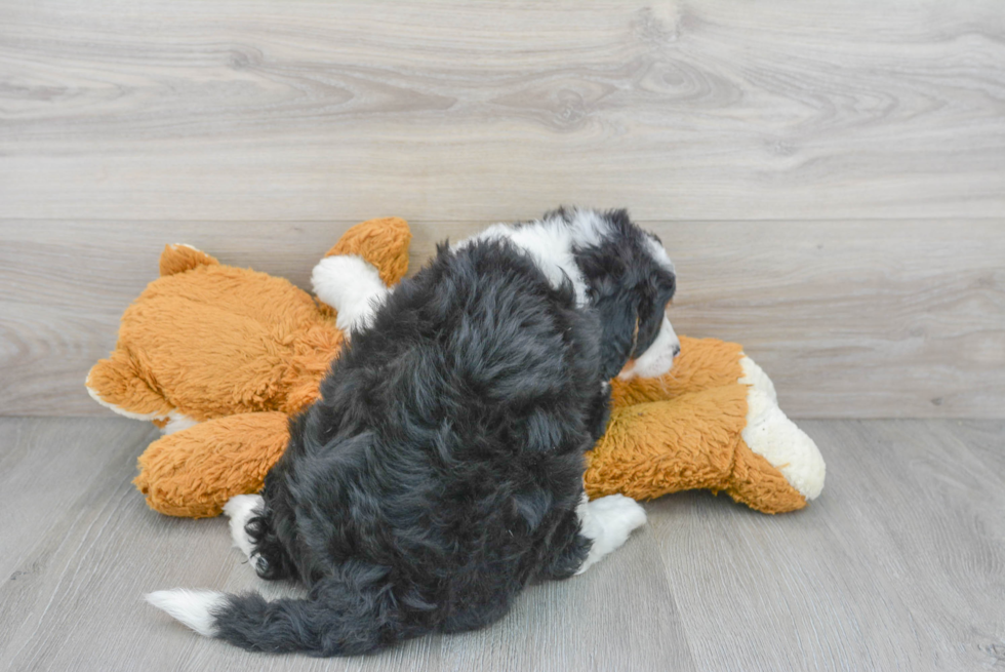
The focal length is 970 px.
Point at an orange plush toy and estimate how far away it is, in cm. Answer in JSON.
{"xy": [291, 341], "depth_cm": 71.8}
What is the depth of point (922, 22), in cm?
73.3
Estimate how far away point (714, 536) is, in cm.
68.7
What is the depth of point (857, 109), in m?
0.750
